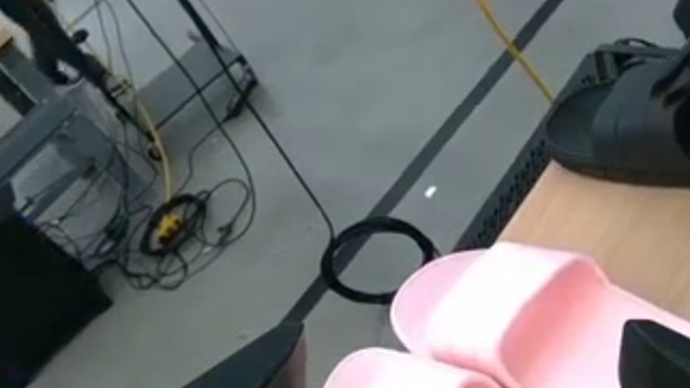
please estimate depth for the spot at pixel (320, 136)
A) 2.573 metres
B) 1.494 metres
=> A
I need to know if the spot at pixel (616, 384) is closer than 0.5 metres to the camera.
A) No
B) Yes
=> B
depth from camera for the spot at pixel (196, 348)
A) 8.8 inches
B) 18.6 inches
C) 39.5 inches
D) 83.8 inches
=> D
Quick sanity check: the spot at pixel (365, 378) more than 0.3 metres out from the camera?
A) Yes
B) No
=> A
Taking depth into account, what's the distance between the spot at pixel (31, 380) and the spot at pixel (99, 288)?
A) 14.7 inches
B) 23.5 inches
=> A
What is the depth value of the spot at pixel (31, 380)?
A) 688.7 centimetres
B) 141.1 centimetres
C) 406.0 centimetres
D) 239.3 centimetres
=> D
